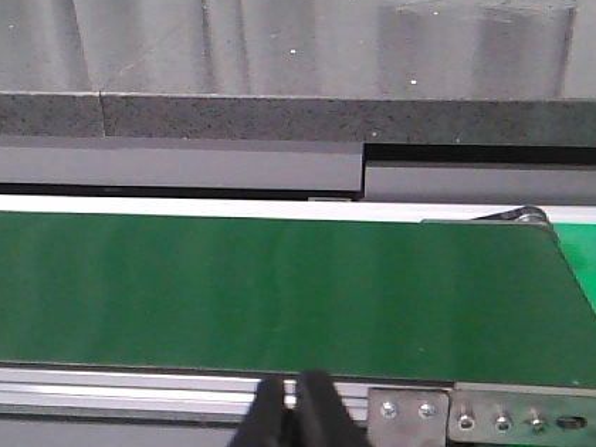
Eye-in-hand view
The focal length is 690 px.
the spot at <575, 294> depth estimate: 35.1 cm.
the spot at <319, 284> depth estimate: 36.2 cm.
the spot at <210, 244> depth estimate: 40.1 cm.
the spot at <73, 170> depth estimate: 62.8 cm.
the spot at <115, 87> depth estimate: 60.1 cm.
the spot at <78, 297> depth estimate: 35.5 cm.
